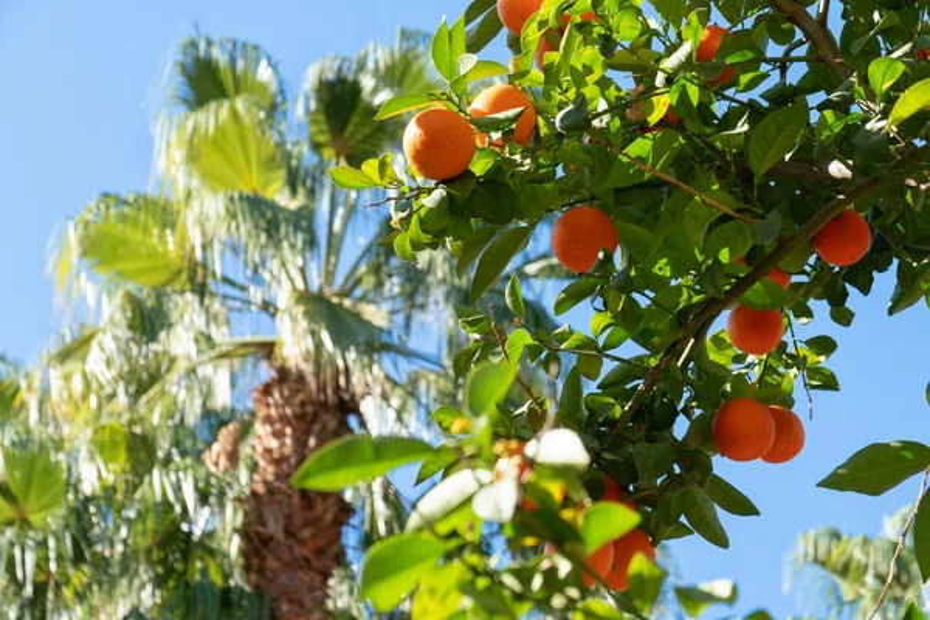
(1) What's the distance between the stem near (507, 357) and the twig near (685, 188), in metres?
Solution: 0.24 meters or so.
(2) Edge to edge, how wide is the orange near (439, 144), in metres?
Solution: That'd be about 0.07 meters.
(3) What is the distance between the camera and the twig near (685, 188), in metres?
Solution: 1.87 meters, roughly.
(4) Can you estimate how long the green leaf near (357, 461) is, in metres?
Solution: My estimate is 0.10 meters.
